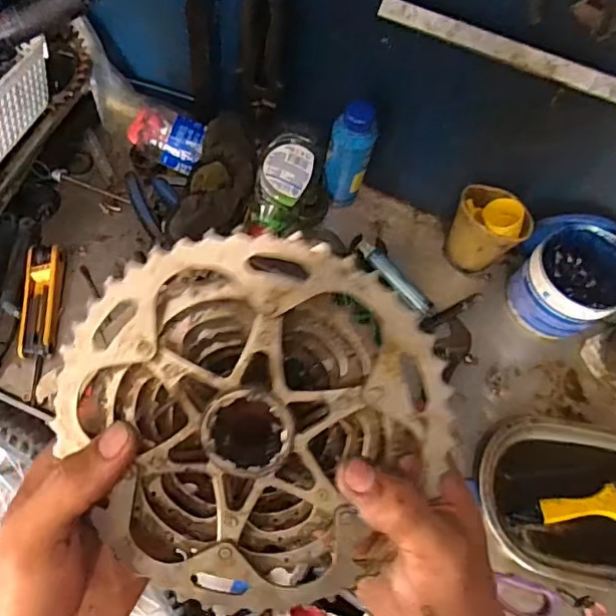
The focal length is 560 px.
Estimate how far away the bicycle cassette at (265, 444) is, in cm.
27.5
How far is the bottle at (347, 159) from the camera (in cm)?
64.8
